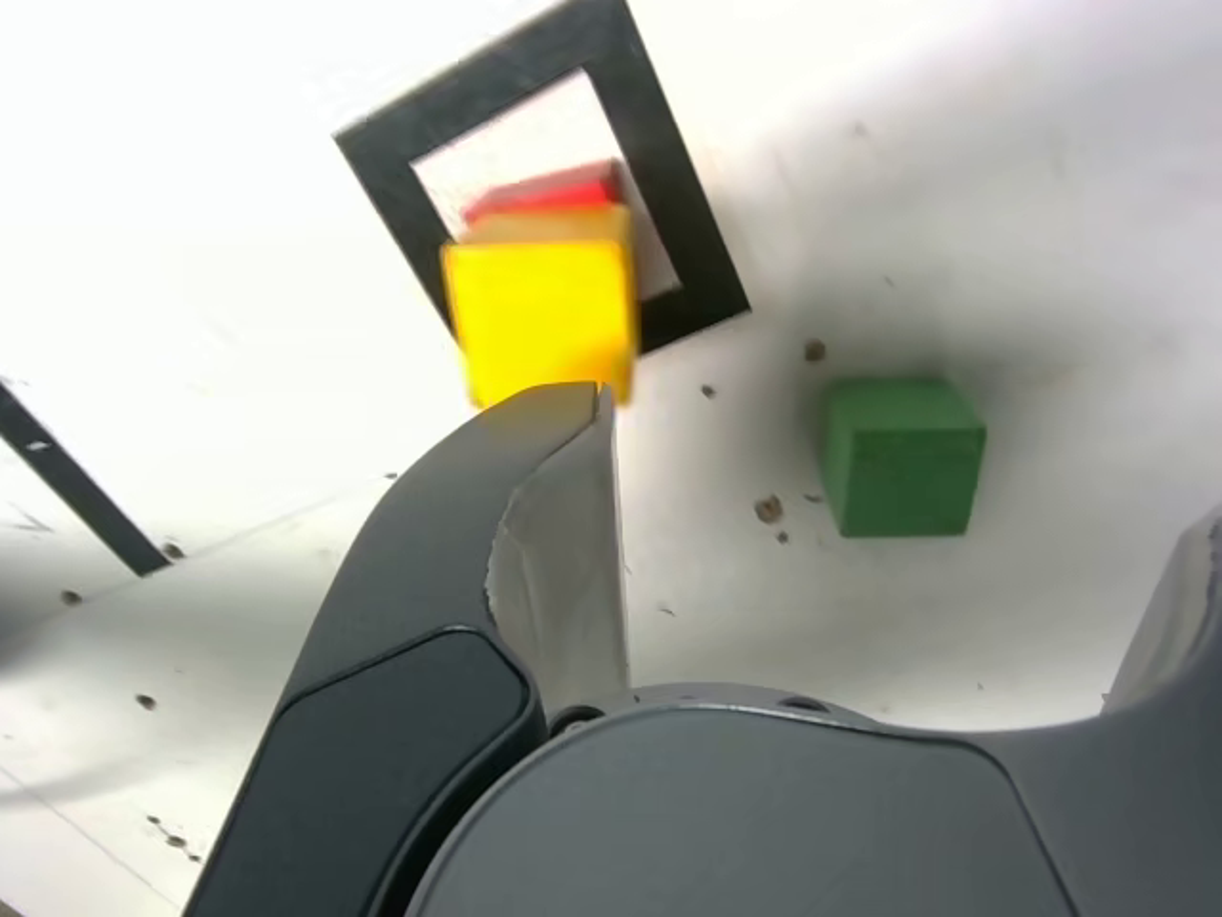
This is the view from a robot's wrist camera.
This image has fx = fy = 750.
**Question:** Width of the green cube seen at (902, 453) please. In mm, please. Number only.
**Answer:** 53

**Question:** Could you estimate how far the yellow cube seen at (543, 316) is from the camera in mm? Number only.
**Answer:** 168

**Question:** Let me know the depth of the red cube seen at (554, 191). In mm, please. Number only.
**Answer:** 199

